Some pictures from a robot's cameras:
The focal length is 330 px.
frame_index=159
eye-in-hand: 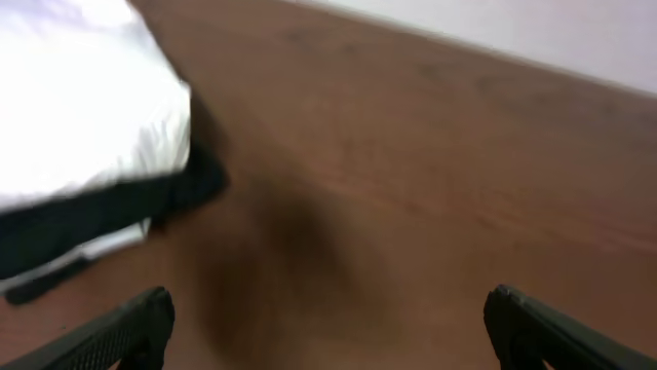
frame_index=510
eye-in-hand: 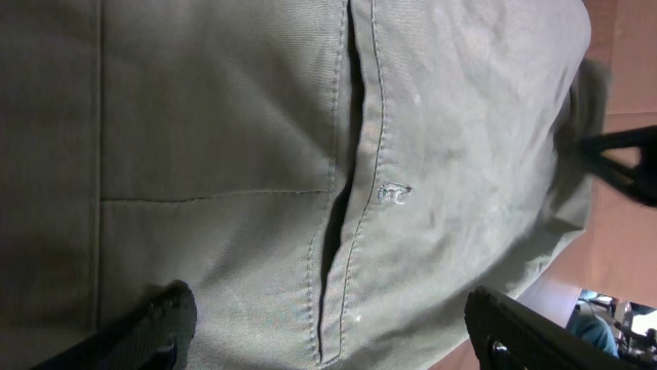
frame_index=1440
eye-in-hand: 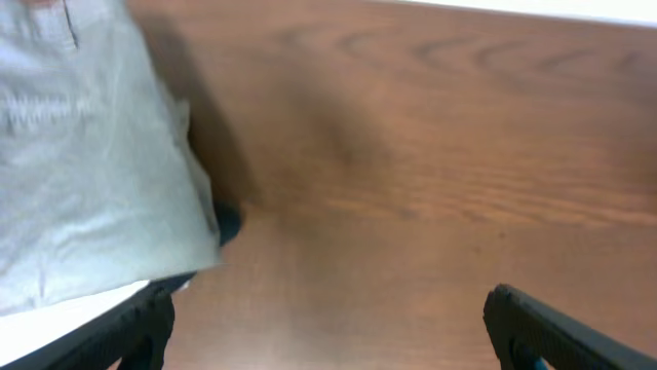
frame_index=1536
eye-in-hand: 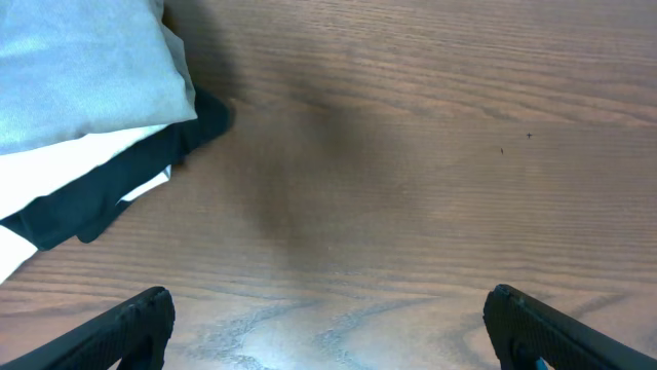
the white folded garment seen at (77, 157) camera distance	19 centimeters
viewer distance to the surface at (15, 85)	15 centimeters
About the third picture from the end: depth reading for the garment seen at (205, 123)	10 centimeters
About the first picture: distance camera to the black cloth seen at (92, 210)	19 centimeters
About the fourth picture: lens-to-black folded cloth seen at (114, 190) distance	22 centimeters
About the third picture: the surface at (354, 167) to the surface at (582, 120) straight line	35 centimeters
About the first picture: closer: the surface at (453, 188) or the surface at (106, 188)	the surface at (106, 188)
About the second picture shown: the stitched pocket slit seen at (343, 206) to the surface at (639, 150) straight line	30 centimeters
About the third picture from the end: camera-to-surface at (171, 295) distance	9 centimeters
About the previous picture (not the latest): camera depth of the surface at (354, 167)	41 centimeters
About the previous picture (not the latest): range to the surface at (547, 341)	7 centimeters
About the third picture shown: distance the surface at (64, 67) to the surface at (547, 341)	34 centimeters
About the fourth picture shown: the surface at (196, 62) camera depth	34 centimeters
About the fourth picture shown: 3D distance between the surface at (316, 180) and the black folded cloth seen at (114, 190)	16 centimeters
